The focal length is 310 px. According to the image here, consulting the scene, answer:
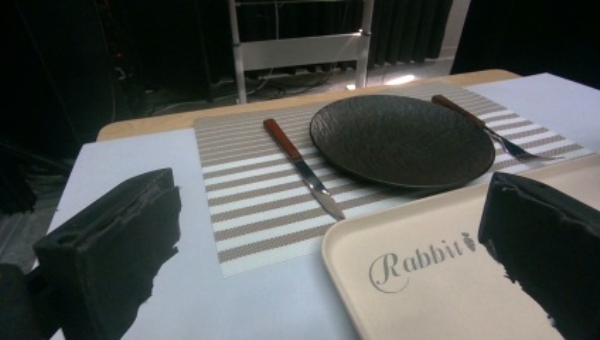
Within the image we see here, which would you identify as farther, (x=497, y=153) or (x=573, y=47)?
(x=573, y=47)

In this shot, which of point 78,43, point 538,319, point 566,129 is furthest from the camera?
point 78,43

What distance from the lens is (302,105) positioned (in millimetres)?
513

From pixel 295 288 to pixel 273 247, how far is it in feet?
0.14

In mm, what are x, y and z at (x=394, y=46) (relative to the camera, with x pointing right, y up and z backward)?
(737, 975, -2403)

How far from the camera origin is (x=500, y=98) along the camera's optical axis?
499 mm

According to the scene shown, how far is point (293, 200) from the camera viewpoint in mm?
300

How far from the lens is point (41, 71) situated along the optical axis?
104.3 cm

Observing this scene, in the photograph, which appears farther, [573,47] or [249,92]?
[249,92]

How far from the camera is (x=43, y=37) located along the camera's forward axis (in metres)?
1.01

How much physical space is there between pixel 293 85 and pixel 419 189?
1.96m

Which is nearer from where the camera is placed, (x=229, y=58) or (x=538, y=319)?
(x=538, y=319)

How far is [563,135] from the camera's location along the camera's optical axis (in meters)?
0.40

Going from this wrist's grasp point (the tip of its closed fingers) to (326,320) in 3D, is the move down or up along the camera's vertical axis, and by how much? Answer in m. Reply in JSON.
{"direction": "down", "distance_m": 0.093}

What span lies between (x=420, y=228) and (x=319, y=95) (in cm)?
35.2

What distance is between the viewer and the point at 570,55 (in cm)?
101.7

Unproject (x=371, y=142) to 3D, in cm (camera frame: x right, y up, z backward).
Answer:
(8.6, 3.4, -37.2)

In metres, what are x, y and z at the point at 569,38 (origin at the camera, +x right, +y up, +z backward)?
(0.903, 0.441, -1.024)

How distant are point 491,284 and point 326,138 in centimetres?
21.6

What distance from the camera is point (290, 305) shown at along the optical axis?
214mm

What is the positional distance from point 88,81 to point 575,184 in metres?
1.43

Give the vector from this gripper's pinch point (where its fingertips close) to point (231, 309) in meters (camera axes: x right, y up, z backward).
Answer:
(-0.057, -0.088, -0.098)

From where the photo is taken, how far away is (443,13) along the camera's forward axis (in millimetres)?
2376

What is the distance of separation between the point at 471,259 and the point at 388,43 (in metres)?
2.44

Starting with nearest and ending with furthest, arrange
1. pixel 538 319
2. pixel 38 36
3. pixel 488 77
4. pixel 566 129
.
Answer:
pixel 538 319, pixel 566 129, pixel 488 77, pixel 38 36

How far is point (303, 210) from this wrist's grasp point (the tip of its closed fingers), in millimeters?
179

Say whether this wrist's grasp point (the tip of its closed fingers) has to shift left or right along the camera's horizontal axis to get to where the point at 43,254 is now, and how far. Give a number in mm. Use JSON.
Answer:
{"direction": "left", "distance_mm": 55}
